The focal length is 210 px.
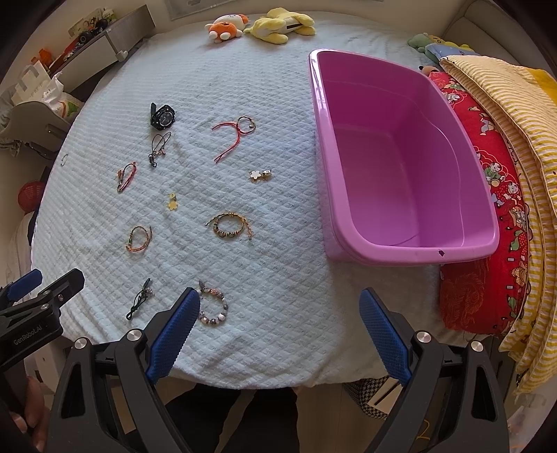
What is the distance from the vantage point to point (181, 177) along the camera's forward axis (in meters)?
0.394

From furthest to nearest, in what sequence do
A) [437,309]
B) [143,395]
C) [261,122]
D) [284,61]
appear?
[284,61] → [261,122] → [437,309] → [143,395]

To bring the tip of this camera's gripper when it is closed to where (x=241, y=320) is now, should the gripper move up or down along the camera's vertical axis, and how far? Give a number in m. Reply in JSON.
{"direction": "down", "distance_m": 0.099}

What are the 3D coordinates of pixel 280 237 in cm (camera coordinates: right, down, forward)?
(0.1, 0.0, 36.1)

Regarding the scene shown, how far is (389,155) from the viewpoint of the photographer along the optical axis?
0.406 metres

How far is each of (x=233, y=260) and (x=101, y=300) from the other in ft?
1.094

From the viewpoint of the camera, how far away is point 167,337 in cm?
7.7

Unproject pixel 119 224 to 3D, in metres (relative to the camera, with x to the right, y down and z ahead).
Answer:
(-0.355, -0.031, 0.377)

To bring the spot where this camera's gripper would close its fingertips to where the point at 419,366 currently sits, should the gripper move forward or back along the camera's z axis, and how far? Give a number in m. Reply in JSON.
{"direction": "back", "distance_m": 0.075}

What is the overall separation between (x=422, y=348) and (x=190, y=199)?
16.37 inches

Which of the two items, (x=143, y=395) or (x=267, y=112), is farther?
(x=267, y=112)

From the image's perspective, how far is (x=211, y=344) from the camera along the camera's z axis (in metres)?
0.318

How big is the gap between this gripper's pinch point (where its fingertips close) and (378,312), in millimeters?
60

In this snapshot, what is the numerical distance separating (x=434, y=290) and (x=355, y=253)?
0.305 meters

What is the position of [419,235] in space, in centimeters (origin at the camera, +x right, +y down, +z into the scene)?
(27.5, -0.4, 35.7)

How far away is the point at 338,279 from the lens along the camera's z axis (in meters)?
0.344

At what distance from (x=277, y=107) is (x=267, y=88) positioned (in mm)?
85

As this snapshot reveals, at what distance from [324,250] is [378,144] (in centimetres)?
28.0

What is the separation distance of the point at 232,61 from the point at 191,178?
460 mm

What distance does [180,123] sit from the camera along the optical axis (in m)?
0.438

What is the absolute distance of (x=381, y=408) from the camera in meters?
0.431

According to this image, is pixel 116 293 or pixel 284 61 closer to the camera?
pixel 116 293

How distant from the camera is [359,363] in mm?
306

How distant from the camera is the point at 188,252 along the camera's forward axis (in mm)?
360

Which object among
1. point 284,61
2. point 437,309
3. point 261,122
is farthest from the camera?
point 284,61

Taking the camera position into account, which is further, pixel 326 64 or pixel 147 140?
pixel 147 140

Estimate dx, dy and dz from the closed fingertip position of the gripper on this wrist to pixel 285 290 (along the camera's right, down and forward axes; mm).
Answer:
(8, 49, 213)
